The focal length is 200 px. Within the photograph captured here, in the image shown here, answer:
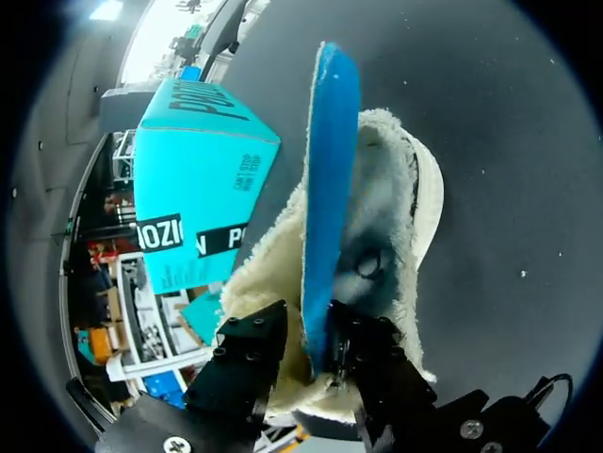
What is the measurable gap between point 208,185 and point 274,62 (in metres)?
0.209

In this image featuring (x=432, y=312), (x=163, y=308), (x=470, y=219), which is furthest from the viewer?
(x=163, y=308)

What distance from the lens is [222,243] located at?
10.87 inches

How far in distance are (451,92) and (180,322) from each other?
2.071 meters

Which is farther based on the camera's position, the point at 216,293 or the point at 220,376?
the point at 216,293

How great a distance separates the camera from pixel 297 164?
19.6 cm

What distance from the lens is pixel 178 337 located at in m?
1.413

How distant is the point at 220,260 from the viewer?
300 mm

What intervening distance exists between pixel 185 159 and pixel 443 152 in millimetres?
210

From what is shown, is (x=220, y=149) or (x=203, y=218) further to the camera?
(x=203, y=218)

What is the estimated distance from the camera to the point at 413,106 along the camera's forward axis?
0.106 meters

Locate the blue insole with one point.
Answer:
(330, 170)

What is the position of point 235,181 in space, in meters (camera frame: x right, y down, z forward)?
(-0.082, -0.057, 0.211)

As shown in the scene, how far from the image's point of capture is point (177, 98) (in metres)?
0.172

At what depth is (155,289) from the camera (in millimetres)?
252

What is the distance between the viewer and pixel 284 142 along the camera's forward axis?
8.22 inches

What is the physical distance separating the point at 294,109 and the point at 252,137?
2.34 inches

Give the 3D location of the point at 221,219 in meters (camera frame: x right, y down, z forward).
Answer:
(-0.111, -0.017, 0.240)
